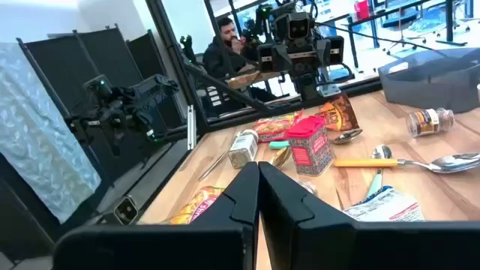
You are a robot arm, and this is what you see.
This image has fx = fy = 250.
Query: Would the hand remain short of the small jar at (x=430, y=121) following a 100 mm forward move along its axis? Reply YES or NO.
Result: YES
Query: How much more forward travel do the fingers need to be level with the red-lidded shaker at (x=307, y=133)? A rough figure will do.
Result: About 268 mm.
Query: How far laterally do the gripper fingers have to travel to be aligned with the red-lidded shaker at (x=307, y=133)? A rough figure will do.
Result: Should be 98 mm to the right.
